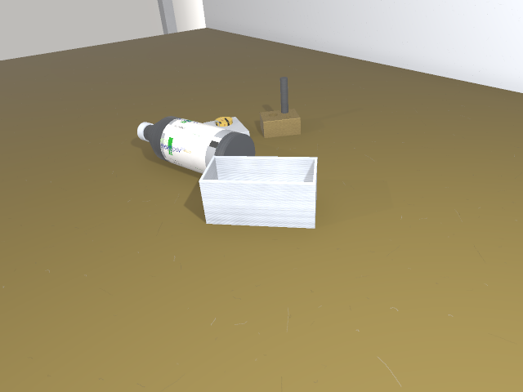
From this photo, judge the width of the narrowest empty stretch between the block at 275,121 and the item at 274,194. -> 19 centimeters
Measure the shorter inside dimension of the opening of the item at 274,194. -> 6 centimeters
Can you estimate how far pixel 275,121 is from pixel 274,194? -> 26 centimeters
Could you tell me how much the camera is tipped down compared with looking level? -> 32°
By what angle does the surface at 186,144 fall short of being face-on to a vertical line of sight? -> 59°
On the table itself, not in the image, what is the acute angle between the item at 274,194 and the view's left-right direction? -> 9°
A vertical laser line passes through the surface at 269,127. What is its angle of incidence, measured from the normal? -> 90°
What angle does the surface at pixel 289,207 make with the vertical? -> 0°
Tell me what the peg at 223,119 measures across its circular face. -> 3 centimeters
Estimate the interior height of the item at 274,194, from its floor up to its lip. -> 6 centimeters
